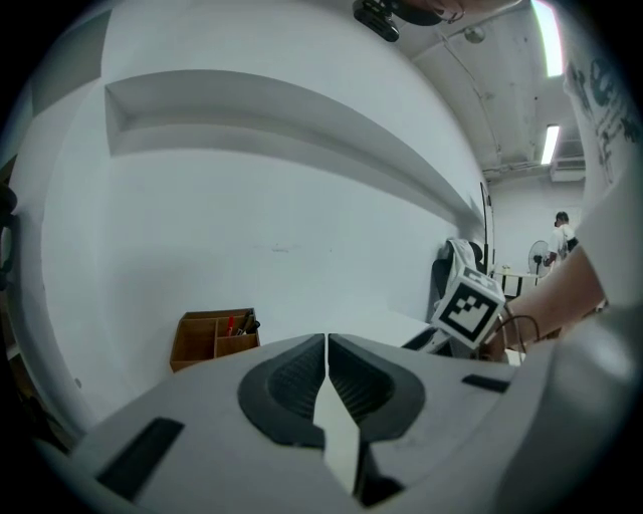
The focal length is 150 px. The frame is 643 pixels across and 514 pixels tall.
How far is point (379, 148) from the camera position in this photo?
20.95 inches

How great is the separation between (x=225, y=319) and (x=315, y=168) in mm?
529

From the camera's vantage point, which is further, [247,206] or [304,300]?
[304,300]

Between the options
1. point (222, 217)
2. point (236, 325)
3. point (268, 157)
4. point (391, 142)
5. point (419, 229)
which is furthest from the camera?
point (419, 229)

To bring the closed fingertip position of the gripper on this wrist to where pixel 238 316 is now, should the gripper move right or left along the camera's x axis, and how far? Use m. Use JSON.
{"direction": "left", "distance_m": 0.218}

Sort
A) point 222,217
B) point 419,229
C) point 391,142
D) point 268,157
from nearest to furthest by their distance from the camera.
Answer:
1. point 222,217
2. point 268,157
3. point 391,142
4. point 419,229

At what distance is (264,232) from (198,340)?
0.335 metres

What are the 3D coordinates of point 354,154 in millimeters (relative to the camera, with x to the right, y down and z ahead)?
(128, -425, 551)

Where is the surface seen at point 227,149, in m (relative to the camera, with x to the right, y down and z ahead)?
(-0.274, -0.309, 0.338)

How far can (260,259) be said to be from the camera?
1.337ft

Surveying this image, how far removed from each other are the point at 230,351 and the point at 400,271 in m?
0.765

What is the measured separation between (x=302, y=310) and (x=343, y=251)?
0.814ft

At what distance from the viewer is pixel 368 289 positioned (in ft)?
2.020

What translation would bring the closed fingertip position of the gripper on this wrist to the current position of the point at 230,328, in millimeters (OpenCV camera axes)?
(-229, 119, 199)

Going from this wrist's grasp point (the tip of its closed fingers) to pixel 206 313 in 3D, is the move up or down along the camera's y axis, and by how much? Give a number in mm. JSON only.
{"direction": "down", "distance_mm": 97}

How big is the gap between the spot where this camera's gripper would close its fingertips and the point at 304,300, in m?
0.384

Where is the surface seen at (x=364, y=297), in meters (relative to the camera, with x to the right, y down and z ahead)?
(0.171, 0.171, 0.607)

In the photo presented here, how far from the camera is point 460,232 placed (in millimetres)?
1316

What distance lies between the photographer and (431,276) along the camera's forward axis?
0.934m

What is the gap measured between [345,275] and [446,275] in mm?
848

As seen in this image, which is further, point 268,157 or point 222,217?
point 268,157

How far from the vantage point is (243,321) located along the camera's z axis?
33.4 centimetres

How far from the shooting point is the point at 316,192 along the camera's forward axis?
0.482m

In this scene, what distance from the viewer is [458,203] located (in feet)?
3.256

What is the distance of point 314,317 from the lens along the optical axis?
496 mm

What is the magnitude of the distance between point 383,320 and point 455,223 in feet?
4.513

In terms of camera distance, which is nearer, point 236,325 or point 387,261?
point 236,325
